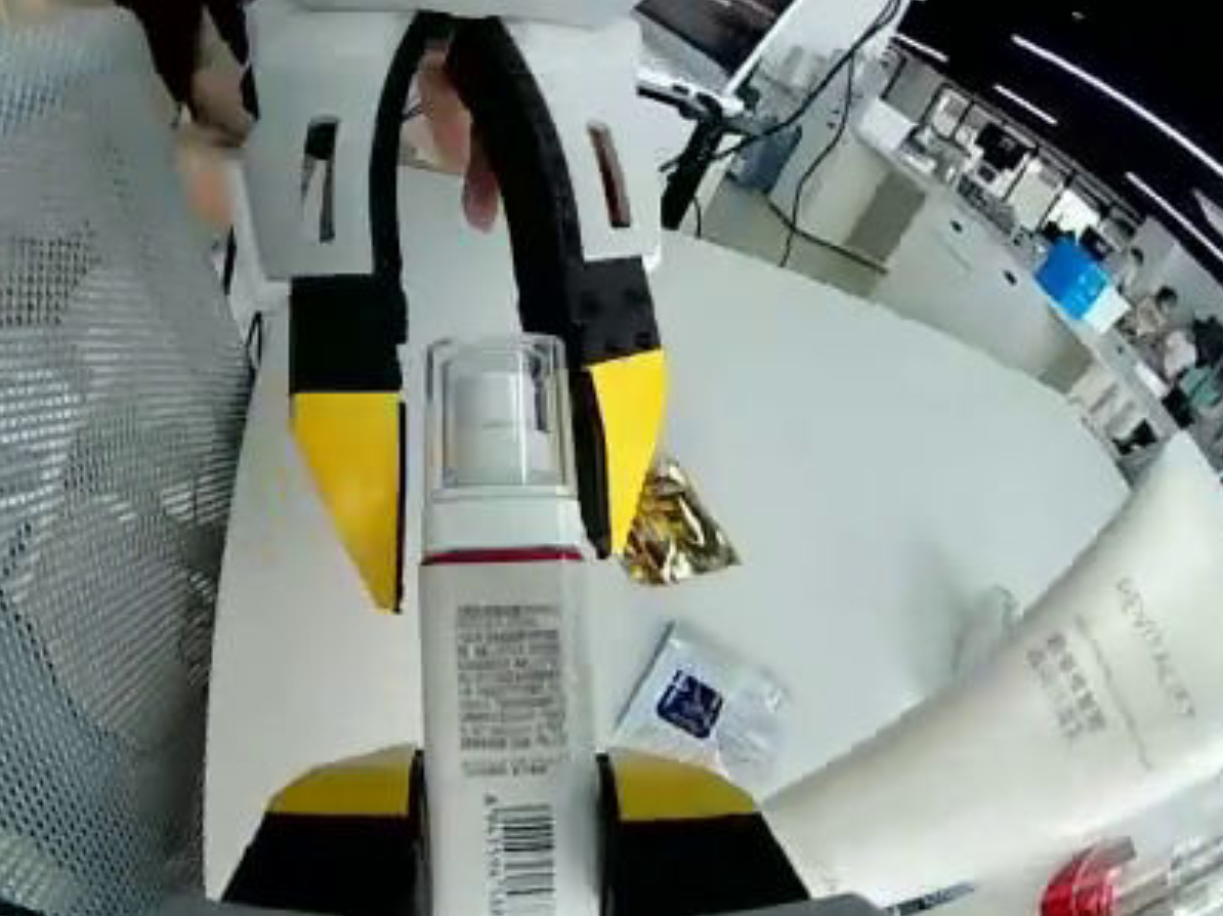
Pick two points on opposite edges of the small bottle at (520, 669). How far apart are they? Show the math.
Real size ≈ 2.5 cm
Edges: (425, 673), (584, 667)
Apparent size = √((584 − 425)² + (673 − 667)²) = 159 px
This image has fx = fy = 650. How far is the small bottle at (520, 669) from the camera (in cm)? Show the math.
Depth = focal length × real size / apparent size = 650 × 2.5 / 159 = 10.2 cm
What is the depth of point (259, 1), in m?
0.099
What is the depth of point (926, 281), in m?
2.403
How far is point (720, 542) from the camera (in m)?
0.290
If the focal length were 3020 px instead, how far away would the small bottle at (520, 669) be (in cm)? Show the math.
Depth = focal length × real size / apparent size = 3020 × 2.5 / 159 = 47.5 cm
